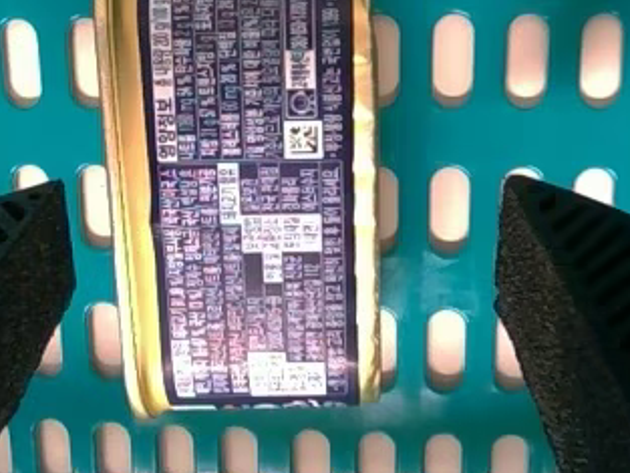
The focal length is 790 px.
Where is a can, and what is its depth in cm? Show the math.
Location: (234, 49)
Opposite edges: (111, 181), (374, 164)
Apparent span = √((374 − 111)² + (181 − 164)²) = 264 px
Real span ≈ 4.9 cm
Distance from the camera = focal length × real span ÷ apparent span = 790 × 4.9 ÷ 264 = 14.7 cm
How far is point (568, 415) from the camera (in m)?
0.103
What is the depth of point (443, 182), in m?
0.200
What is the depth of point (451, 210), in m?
0.202
